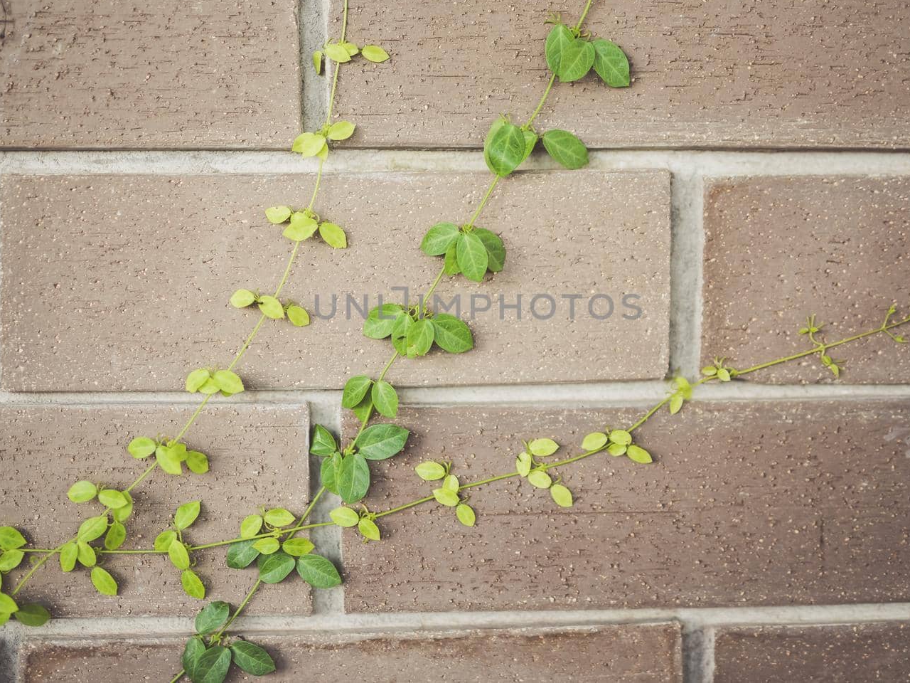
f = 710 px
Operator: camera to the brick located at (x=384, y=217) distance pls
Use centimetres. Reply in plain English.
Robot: I'd estimate 22.1 cm.
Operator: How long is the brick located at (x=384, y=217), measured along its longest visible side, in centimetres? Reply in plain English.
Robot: Estimated 20.7 cm.
